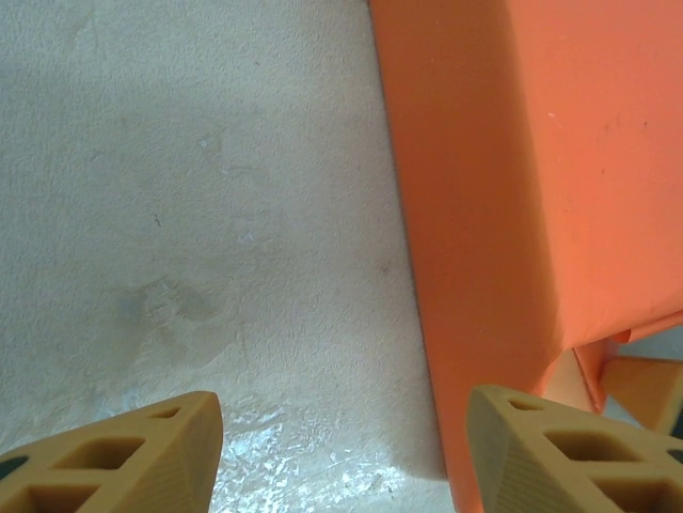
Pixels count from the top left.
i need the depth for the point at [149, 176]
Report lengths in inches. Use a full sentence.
The z-distance from the camera to the point at [149, 176] is 5.4 inches.

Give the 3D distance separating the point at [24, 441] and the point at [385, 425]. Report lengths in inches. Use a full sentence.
Measured in 3D, the distance from the point at [24, 441] to the point at [385, 425] is 4.8 inches.

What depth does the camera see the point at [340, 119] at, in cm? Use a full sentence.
The z-distance from the camera to the point at [340, 119] is 16.6 centimeters.

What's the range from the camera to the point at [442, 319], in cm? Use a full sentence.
In camera coordinates, the point at [442, 319] has a depth of 16.0 centimeters.

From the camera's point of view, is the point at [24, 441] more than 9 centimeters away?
Yes.

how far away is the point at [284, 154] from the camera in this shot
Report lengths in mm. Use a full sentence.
The point at [284, 154] sits 156 millimeters from the camera.

